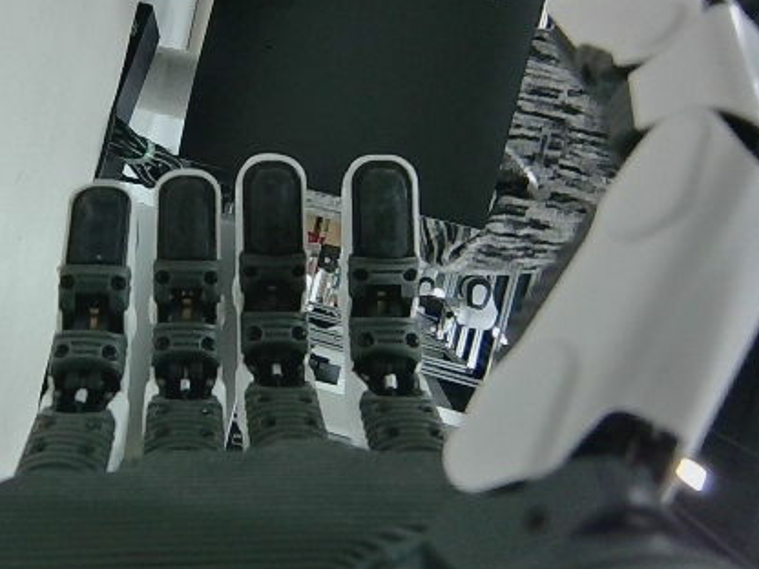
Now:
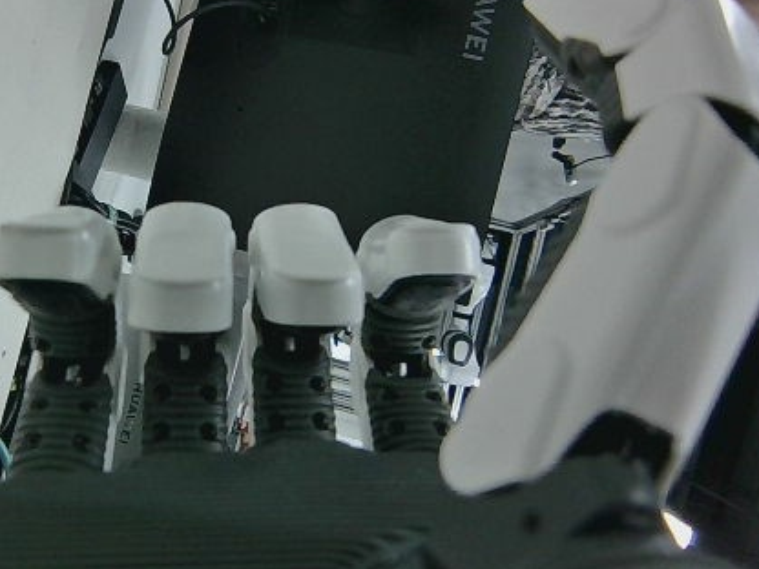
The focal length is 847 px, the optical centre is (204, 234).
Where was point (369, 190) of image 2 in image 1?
[388, 129]
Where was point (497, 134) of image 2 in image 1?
[511, 71]
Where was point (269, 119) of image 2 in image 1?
[295, 56]
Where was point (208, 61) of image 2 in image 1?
[238, 1]
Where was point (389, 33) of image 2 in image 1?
out of view
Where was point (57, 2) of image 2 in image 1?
out of view
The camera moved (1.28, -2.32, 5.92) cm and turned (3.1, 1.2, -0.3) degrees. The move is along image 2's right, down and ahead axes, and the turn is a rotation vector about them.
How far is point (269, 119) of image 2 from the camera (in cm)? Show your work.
Match in image 1: (295, 56)
Lens distortion: small
Without the rotation = (295, 56) rotated by (-3.1, -1.2, 0.3) degrees = (277, 104)
Disparity in y = 104 - 119 = -15 px
Pixels from centre = 104 - 234 = -130 px
Depth = (focal length · move down - pixels from centre · move ahead) / disparity = (847 · (-2.32) - (-130) · 5.92) / (-15) = (-1965.04 - (-769.6)) / (-15) = -1195.44 / (-15) = 79.7 cm
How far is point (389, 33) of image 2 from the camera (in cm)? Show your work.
Match in image 1: out of view, so can't triangulate
Depth ≈ 76.7 cm
